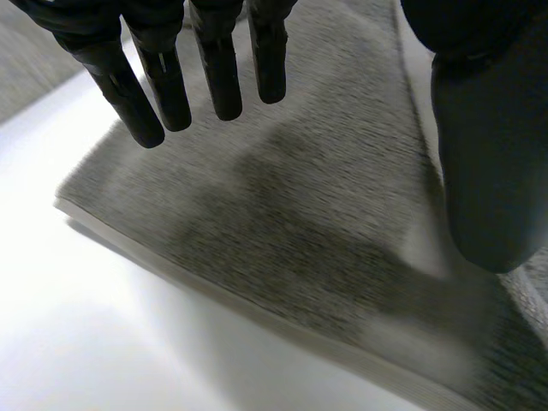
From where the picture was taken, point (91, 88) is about 0.544 m away.
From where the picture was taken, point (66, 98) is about 0.549 m away.
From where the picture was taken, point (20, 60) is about 0.571 m away.
